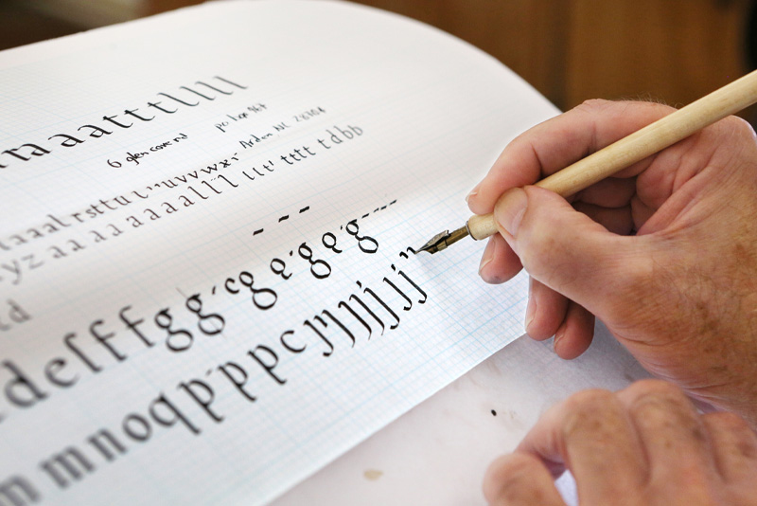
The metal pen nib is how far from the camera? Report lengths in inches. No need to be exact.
15 in

